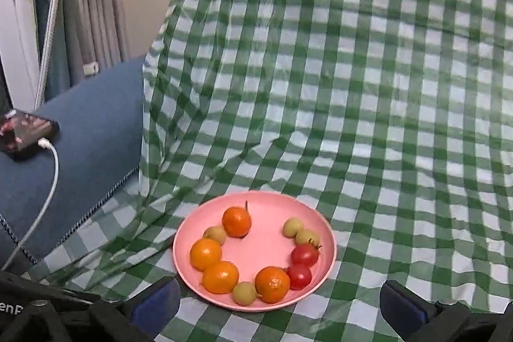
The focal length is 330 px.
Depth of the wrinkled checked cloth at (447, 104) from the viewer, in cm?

59.0 cm from the camera.

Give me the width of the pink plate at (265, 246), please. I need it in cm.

roughly 19.4 cm

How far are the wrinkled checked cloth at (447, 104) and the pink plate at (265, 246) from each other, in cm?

Looks like 47.1 cm.

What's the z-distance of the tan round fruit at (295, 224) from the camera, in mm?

It's 428 mm away.

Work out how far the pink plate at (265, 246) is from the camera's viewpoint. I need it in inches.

It's roughly 16.5 in from the lens.

